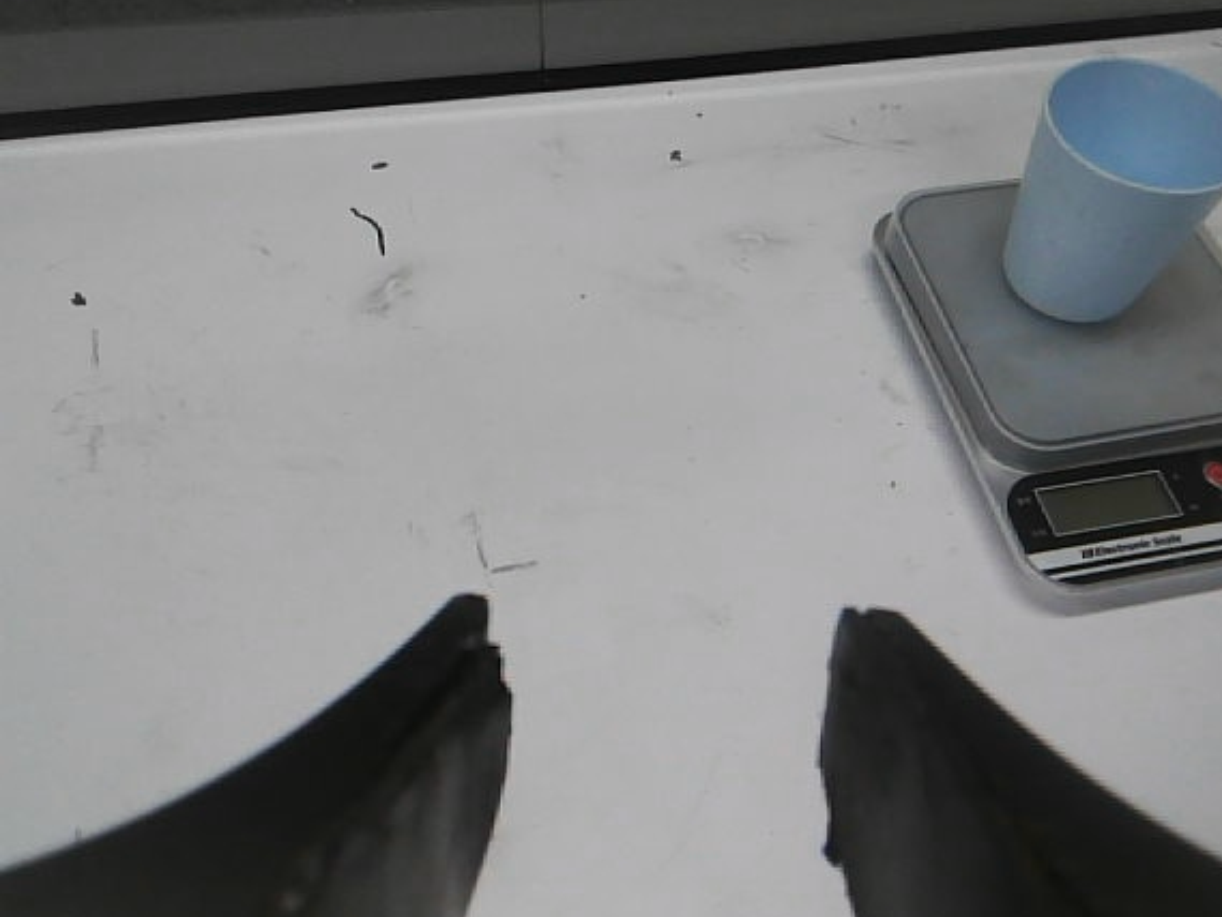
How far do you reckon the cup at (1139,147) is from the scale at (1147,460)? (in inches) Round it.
~5 in
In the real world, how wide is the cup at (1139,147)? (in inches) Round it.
~3 in
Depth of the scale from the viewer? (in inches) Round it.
~16 in
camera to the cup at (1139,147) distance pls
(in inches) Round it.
~16 in
